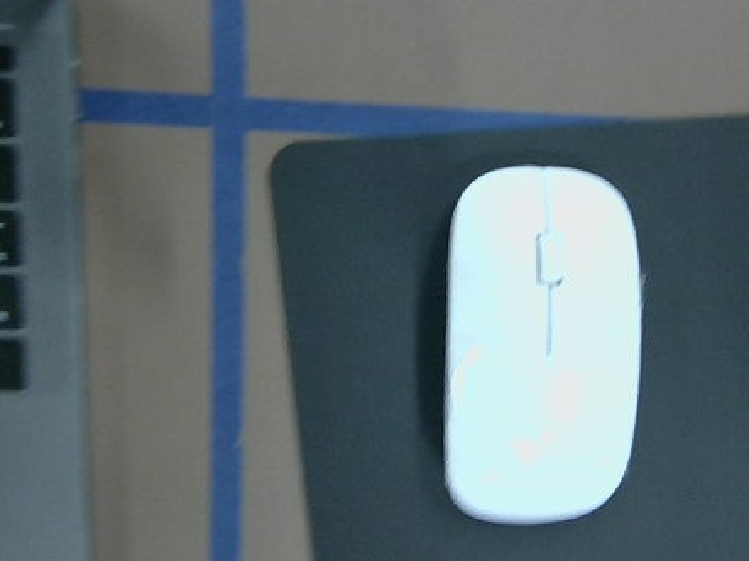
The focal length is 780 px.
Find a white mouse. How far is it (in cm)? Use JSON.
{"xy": [543, 254], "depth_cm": 23.1}
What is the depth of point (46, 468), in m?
0.23
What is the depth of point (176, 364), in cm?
24.3
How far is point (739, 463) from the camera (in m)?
0.27
